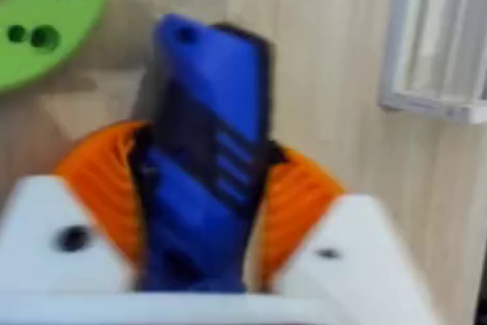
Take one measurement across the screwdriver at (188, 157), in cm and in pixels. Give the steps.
Real size ≈ 4.7 cm
Edge pixels: (139, 149), (266, 170)
Size in the image = √((266 − 139)² + (170 − 149)²) = 129 px
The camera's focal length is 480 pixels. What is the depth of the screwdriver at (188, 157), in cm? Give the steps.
Depth = focal length × real size ÷ size in the image = 480 × 4.7 ÷ 129 = 17.5 cm
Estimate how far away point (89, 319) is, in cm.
11.6
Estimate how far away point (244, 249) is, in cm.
18.0
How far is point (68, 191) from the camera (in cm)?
15.3
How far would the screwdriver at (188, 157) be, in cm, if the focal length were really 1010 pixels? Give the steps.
Depth = focal length × real size ÷ size in the image = 1010 × 4.7 ÷ 129 = 36.8 cm
